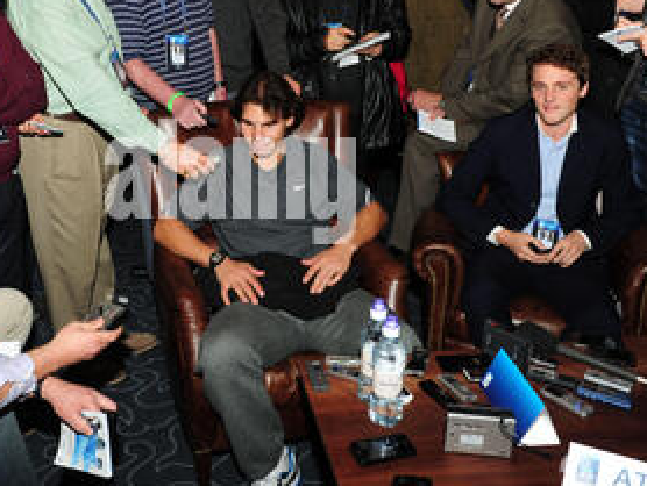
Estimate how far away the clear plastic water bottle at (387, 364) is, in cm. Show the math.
Edge pixels: (390, 314), (386, 427)
Real span ≈ 31.1 cm
Apparent span = √((390 - 386)² + (427 - 314)²) = 113 px
Focal length ≈ 700 px
Depth = focal length · real span / apparent span = 700 · 31.1 / 113 = 192.7 cm
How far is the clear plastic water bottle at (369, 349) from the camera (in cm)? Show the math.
Edge pixels: (380, 298), (359, 397)
Real span ≈ 29.7 cm
Apparent span = √((380 - 359)² + (397 - 298)²) = 101 px
Depth = focal length · real span / apparent span = 700 · 29.7 / 101 = 205.8 cm
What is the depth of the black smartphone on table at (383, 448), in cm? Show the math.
Edge pixels: (352, 455), (412, 443)
Real span ≈ 15.6 cm
Apparent span = √((412 - 352)² + (455 - 443)²) = 61 px
Depth = focal length · real span / apparent span = 700 · 15.6 / 61 = 179.0 cm
